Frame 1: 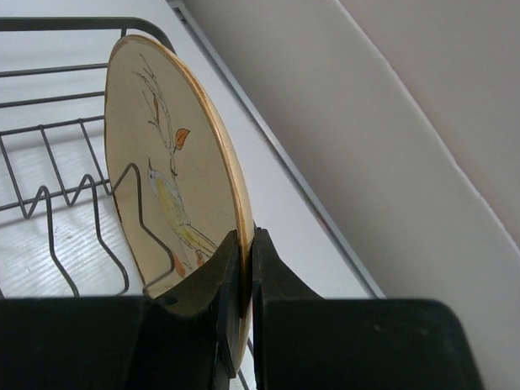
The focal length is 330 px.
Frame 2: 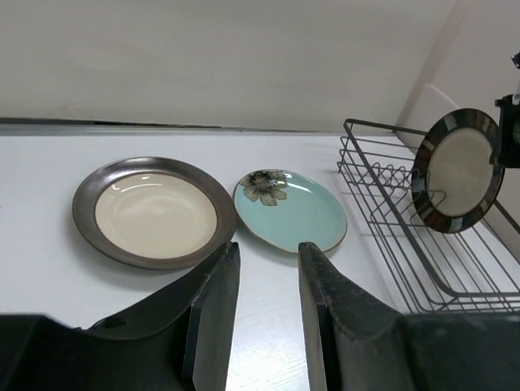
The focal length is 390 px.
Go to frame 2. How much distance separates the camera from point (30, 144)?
approximately 62.5 centimetres
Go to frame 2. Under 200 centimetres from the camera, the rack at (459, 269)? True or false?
true
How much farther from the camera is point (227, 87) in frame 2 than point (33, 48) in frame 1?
45.7 centimetres
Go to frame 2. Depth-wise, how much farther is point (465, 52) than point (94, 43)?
approximately 24.8 centimetres
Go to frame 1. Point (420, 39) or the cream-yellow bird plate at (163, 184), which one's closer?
the cream-yellow bird plate at (163, 184)
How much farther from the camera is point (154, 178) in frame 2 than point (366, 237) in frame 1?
21.6 centimetres
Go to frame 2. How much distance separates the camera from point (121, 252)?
approximately 49.5 centimetres
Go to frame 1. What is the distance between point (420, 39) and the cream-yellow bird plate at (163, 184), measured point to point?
approximately 23.7 centimetres
